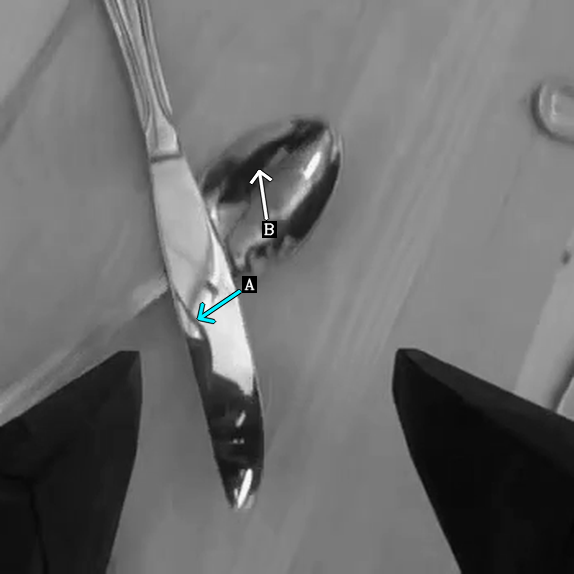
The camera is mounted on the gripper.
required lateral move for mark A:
left
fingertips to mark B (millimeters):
68
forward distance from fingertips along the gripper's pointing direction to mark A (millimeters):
40
